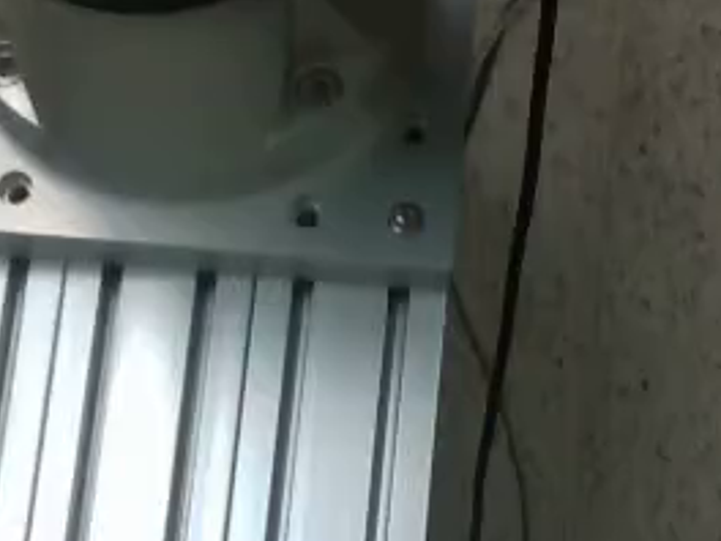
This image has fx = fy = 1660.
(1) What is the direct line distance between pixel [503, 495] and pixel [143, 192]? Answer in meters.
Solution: Straight line: 0.83 m.
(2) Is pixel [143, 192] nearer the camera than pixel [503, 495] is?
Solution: Yes.
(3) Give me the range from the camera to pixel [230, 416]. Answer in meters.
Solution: 0.51 m.
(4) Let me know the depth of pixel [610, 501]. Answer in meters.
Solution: Depth: 1.29 m.
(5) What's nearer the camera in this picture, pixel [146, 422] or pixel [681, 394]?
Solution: Pixel [146, 422], I think.
